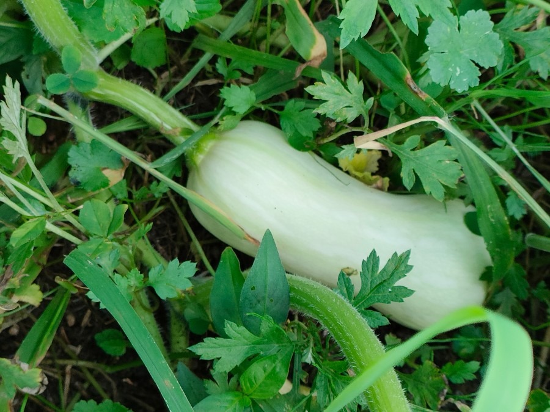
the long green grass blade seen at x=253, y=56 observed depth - 0.640m
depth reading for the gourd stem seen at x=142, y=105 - 0.627m
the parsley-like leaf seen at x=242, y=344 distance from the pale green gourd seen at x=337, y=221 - 0.158m
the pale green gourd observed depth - 0.639m
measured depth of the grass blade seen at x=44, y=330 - 0.613m
